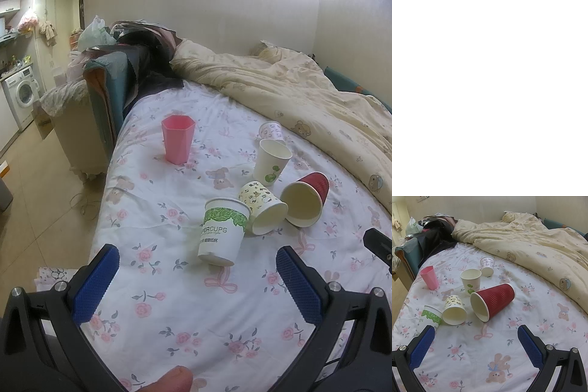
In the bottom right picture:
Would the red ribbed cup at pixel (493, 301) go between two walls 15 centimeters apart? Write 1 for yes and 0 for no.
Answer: 1
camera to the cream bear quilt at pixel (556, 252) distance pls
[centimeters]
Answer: 40.0 centimeters
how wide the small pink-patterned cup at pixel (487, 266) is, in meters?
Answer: 0.056 meters
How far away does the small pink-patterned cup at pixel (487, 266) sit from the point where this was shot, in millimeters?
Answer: 416 millimeters
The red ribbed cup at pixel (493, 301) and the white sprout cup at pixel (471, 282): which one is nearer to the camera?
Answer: The red ribbed cup
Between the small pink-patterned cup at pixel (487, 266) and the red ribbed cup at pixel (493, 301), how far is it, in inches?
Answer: 8.2 inches
